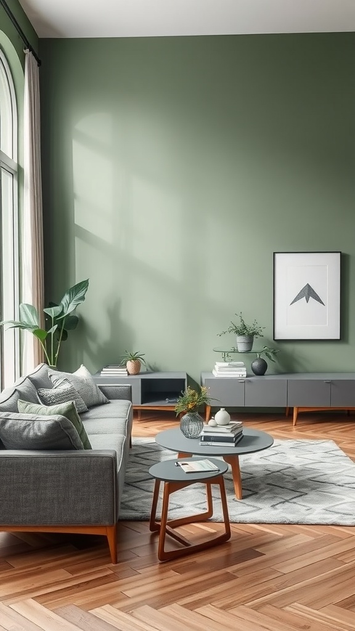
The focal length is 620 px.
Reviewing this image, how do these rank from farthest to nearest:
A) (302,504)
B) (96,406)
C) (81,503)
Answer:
(96,406), (302,504), (81,503)

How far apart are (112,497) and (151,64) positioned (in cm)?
516

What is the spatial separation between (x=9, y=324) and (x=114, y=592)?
3798 mm

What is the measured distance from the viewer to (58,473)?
115 inches

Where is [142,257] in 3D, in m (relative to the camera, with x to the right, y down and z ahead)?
(-0.38, -0.63, 6.73)

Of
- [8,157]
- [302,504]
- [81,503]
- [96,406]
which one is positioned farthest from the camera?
[8,157]

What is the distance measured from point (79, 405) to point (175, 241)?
268cm

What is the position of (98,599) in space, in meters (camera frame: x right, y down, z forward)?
(-0.33, 1.17, 2.56)

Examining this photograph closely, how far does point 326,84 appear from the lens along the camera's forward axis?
21.7ft

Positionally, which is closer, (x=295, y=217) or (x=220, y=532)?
(x=220, y=532)

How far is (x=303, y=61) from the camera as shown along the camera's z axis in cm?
661

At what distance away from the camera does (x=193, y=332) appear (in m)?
6.72

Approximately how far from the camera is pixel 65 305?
624 centimetres

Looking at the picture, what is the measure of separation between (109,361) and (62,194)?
188 cm

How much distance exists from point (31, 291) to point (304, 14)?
3.86 meters

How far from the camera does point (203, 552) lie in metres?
3.06

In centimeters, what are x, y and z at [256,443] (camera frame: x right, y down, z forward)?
(50, 81, 391)

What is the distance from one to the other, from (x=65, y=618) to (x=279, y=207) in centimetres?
508

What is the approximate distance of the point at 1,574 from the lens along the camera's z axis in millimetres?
2820

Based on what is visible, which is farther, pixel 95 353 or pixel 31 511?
pixel 95 353

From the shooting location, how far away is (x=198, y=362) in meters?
6.73

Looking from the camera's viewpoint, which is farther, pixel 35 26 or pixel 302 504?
pixel 35 26

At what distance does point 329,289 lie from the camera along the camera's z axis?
6.62 metres
